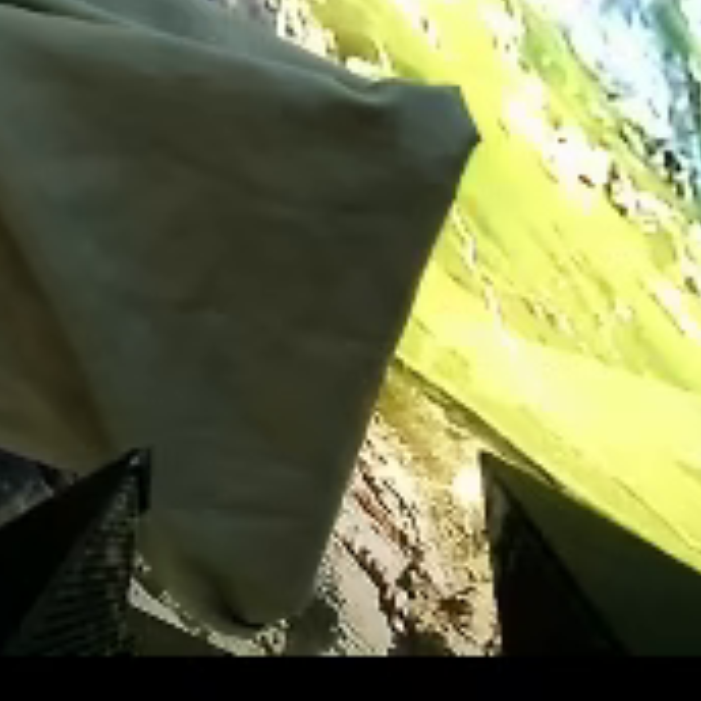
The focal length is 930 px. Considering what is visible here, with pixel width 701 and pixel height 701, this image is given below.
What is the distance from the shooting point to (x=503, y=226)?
0.932 ft

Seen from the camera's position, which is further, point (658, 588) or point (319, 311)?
point (319, 311)

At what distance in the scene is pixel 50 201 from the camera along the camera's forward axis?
0.821 feet

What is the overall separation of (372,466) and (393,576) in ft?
0.135

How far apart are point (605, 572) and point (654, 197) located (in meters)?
0.176

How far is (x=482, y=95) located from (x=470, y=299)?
6.0 cm

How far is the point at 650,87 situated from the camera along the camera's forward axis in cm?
26.2

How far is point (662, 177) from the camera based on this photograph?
0.877ft

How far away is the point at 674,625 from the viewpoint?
104mm

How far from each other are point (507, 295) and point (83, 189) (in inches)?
5.06

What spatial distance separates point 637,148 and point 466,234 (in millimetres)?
53

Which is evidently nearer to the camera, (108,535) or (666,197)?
(108,535)

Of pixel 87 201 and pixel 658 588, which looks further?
pixel 87 201

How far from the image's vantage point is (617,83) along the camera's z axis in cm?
26.5

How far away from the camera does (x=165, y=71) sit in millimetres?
249

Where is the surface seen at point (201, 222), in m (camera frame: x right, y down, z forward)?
(-0.042, -0.036, 0.262)

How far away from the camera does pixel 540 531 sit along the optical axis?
0.132 meters

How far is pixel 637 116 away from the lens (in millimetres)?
266

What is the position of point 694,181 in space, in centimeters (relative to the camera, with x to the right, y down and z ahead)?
(9.4, -4.6, 26.5)

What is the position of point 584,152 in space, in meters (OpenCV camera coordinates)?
(0.067, -0.056, 0.273)
